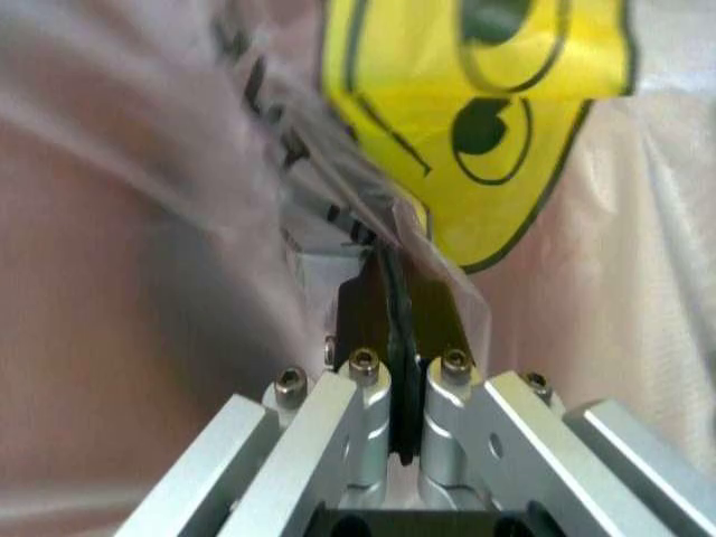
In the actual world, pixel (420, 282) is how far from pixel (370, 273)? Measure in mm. 17
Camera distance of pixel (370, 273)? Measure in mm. 124
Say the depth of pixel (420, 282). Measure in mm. 117
